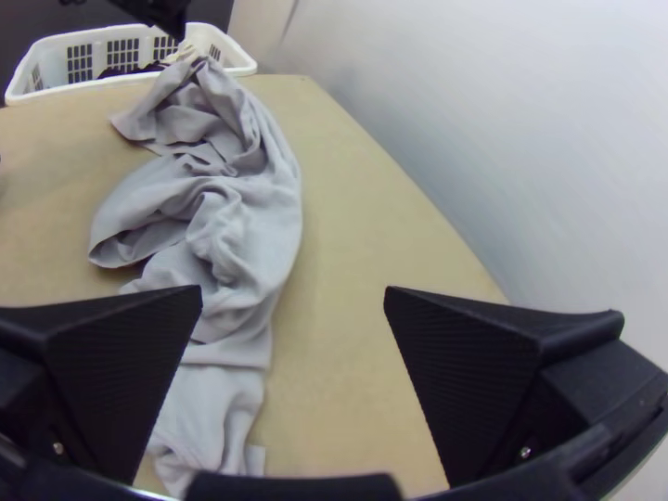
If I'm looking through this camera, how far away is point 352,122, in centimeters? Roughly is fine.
Approx. 60cm

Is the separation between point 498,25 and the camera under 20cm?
No

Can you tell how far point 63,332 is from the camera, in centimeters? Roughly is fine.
Approx. 4cm

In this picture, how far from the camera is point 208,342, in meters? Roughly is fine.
Approx. 0.26m

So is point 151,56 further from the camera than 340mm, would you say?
Yes

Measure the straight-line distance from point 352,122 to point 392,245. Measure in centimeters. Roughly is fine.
Approx. 30cm

